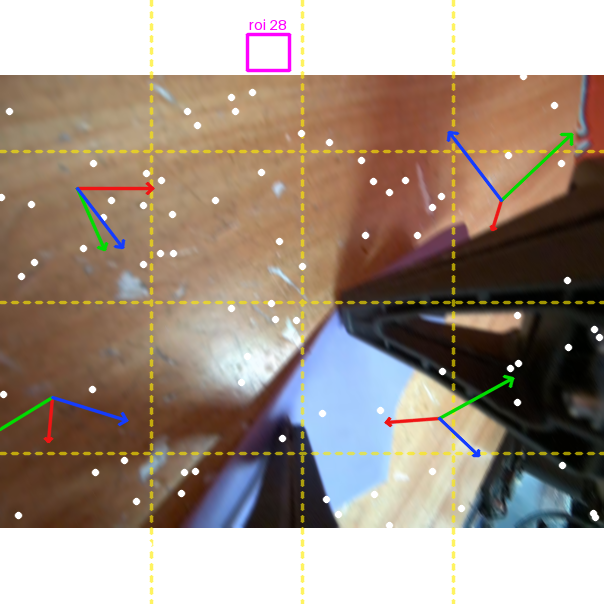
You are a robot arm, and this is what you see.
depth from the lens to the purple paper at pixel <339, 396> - 11.5 cm
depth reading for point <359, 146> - 10.2 cm
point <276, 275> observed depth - 8.7 cm
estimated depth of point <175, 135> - 6.2 cm
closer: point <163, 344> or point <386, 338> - point <163, 344>
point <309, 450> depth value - 8.2 cm
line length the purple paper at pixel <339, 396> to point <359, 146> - 9.9 cm
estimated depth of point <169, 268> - 6.6 cm
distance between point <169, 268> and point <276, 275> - 3.4 cm
